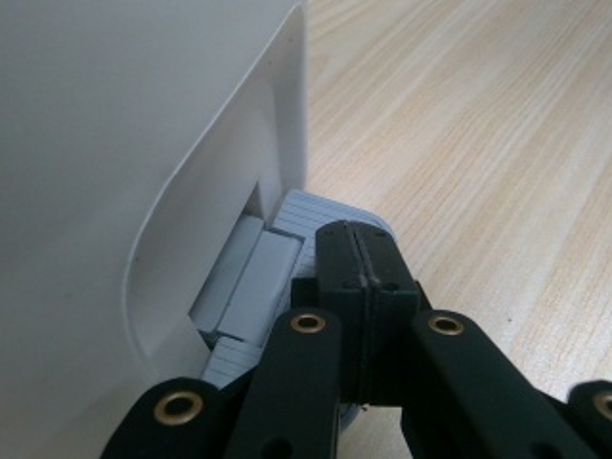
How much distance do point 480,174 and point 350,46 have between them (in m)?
0.105

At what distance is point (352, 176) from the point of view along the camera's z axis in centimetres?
15.8

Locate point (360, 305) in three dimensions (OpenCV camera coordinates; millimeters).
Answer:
(10, 14, 76)

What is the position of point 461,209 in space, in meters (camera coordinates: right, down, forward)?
(0.055, -0.007, 0.145)

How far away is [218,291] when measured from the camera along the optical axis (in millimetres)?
112

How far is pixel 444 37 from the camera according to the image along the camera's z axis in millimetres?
215

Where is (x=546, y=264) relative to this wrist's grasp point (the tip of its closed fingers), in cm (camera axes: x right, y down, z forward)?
(6.4, 0.4, 1.6)

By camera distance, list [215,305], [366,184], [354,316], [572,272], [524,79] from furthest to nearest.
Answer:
[524,79], [366,184], [572,272], [215,305], [354,316]

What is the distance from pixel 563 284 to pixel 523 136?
0.225 feet

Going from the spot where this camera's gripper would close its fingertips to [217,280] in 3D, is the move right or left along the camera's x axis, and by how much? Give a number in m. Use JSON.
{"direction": "left", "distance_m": 0.036}

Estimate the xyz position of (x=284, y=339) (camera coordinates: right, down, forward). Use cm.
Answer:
(-0.3, 1.7, 6.6)

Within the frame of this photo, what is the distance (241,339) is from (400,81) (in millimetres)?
150

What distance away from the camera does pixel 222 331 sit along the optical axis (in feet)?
0.304

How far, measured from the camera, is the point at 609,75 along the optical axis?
0.186 meters

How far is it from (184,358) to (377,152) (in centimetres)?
11.5

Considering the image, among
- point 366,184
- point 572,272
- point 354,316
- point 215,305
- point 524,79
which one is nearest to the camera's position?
point 354,316

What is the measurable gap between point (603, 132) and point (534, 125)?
0.086 feet

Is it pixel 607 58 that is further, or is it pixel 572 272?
pixel 607 58

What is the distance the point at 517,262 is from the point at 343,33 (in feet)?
0.513

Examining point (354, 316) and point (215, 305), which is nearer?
point (354, 316)

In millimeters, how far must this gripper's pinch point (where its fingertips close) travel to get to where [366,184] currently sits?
49

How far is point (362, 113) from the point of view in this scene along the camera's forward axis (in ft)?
0.591

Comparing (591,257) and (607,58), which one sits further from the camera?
(607,58)

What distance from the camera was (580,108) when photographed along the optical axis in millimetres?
174

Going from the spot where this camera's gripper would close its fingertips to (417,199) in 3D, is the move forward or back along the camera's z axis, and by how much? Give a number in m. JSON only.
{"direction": "forward", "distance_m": 0.035}

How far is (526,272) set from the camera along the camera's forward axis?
12.8 cm

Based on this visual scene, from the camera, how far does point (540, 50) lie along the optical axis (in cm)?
20.2
